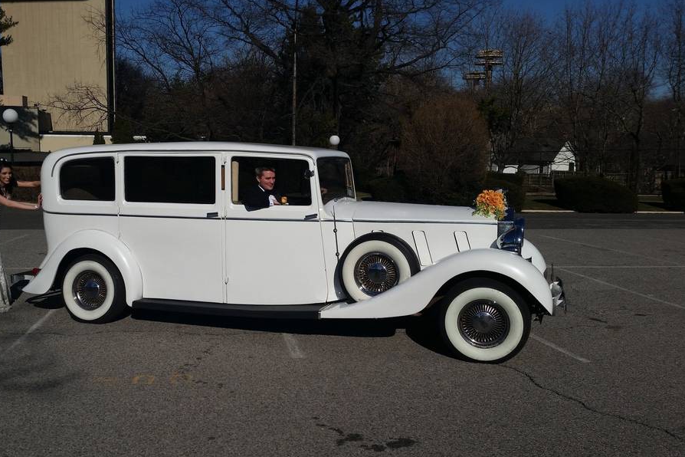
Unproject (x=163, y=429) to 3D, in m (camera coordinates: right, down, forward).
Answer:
(-1.13, 1.27, 4.02)

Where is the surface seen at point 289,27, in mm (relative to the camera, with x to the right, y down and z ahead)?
(-2242, -8449, 26706)

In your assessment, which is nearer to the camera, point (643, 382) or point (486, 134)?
point (643, 382)

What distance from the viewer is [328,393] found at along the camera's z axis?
15.5 feet

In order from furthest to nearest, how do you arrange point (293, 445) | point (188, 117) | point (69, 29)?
point (69, 29) → point (188, 117) → point (293, 445)

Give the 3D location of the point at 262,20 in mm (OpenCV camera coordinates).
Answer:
(-3325, -8648, 26345)

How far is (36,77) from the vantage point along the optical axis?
1365 inches

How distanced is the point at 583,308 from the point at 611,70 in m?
31.8

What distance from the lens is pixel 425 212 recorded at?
241 inches

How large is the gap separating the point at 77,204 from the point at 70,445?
3370 millimetres

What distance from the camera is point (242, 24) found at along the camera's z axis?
86.3 feet

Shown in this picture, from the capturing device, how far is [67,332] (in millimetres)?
6305

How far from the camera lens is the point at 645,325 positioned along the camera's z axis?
6.91 meters

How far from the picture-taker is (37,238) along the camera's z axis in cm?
1372

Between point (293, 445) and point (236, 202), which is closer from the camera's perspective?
point (293, 445)

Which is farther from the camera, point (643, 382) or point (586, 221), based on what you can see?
point (586, 221)

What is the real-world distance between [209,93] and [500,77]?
20.9 meters

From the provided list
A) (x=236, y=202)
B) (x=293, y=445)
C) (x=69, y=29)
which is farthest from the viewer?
(x=69, y=29)

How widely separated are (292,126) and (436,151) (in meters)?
5.65

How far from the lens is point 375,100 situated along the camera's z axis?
30.6 meters

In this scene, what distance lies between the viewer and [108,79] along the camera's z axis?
3220 cm

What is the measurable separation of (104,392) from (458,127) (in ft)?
69.0

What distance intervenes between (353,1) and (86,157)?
23699 mm
